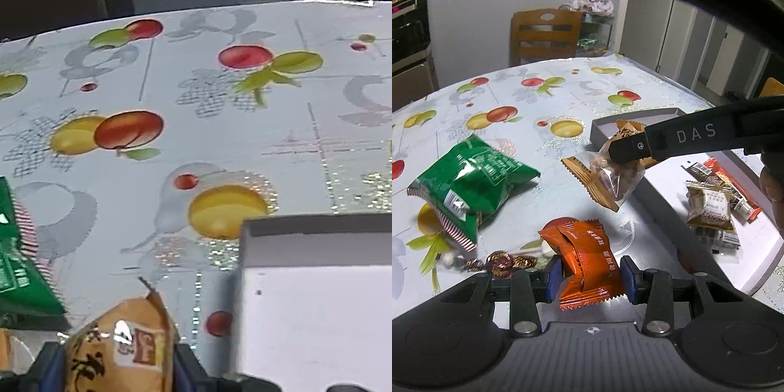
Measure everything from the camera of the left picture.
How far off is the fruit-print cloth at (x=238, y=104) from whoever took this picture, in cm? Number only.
44.8
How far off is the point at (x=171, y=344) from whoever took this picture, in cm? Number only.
13.5
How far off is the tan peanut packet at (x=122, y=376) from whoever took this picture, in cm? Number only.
12.8
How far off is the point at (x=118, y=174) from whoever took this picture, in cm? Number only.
39.3
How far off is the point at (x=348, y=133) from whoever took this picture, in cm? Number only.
39.8
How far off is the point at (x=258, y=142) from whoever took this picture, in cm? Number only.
40.2
